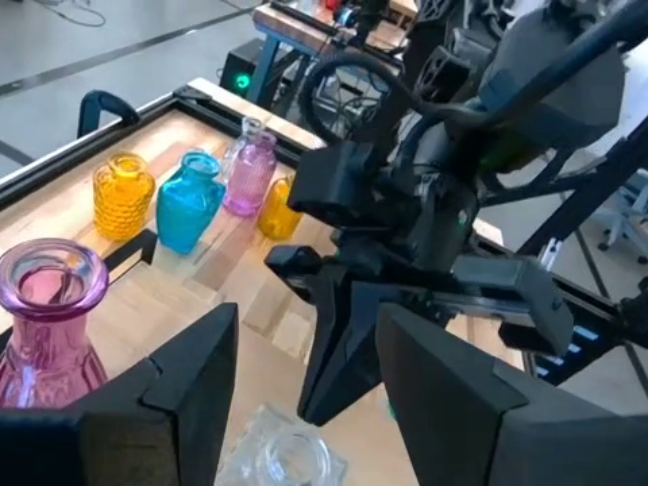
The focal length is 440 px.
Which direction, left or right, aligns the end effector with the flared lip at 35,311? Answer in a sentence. The flared lip at 35,311 lies to the gripper's left.
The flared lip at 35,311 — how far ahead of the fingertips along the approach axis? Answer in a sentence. In the pointing direction, the distance still to close between the jaws and the flared lip at 35,311 is 17 mm.
